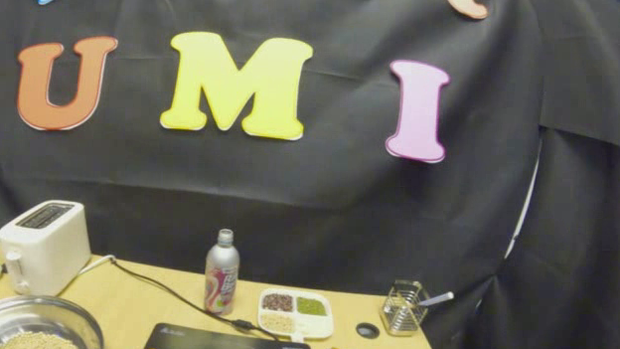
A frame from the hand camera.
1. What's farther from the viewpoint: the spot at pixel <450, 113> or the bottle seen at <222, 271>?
the spot at pixel <450, 113>
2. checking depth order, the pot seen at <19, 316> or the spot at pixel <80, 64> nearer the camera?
the pot seen at <19, 316>
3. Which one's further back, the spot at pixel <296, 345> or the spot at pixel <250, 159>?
the spot at pixel <250, 159>
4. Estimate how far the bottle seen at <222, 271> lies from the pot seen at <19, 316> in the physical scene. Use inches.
about 16.0 in
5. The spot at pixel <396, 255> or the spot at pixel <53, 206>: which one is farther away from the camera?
the spot at pixel <396, 255>
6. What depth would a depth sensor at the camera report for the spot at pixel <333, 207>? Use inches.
about 33.3 in
